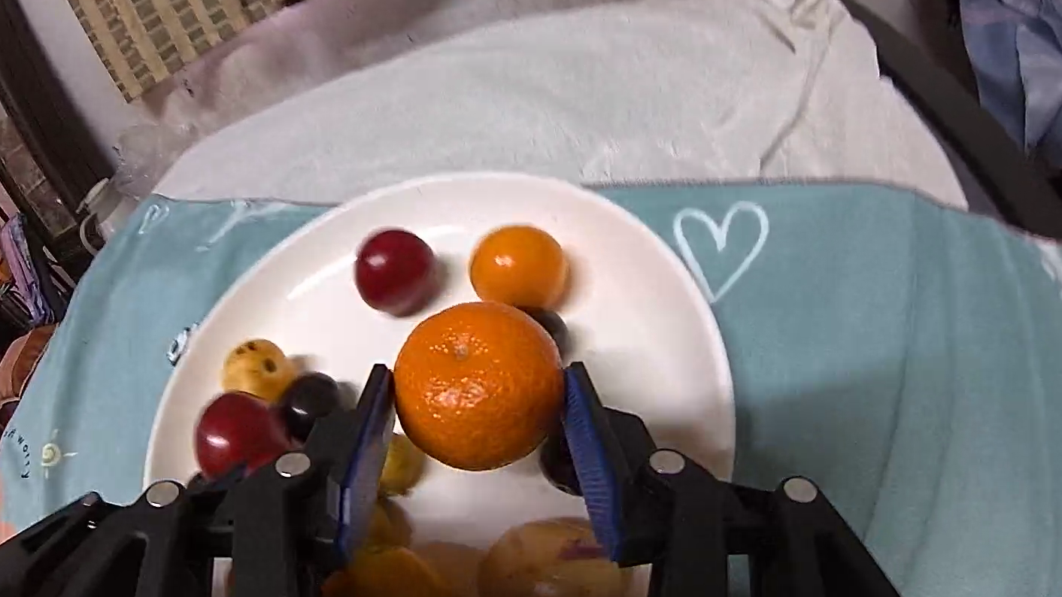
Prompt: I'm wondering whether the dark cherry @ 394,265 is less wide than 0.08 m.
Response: Yes

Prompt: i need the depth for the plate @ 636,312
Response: 16.3 cm, roughly.

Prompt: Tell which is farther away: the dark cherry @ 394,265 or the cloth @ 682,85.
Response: Farther: the cloth

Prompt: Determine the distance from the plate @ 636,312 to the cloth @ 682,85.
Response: Around 19.0 cm, point to point.

